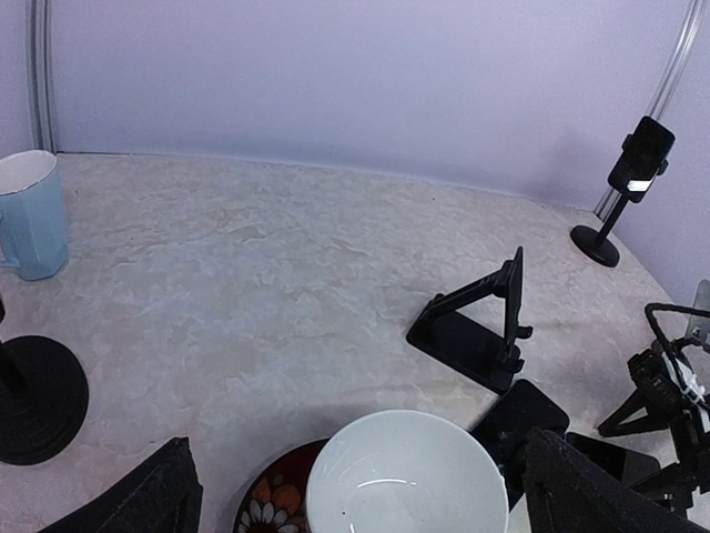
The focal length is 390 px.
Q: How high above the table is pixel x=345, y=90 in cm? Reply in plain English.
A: Its height is 12.6 cm.
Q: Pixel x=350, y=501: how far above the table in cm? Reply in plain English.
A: Its height is 2.6 cm.
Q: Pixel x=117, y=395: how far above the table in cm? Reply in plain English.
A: It's 0.0 cm up.
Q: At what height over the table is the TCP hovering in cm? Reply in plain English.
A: The tips are 17.6 cm up.
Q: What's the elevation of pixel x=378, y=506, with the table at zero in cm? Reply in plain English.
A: Its height is 2.0 cm.
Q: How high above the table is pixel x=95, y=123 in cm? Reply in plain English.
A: Its height is 3.9 cm.
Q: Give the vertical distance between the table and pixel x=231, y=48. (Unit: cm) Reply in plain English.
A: Its height is 16.8 cm.
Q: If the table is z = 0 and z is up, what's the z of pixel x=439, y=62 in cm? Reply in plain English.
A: Its height is 20.5 cm.
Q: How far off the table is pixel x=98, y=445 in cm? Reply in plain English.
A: It's 0.0 cm up.
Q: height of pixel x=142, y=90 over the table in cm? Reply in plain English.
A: It's 9.6 cm up.
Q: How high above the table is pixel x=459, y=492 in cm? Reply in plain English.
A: It's 4.7 cm up.
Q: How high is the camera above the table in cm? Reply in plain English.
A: It's 27.2 cm up.
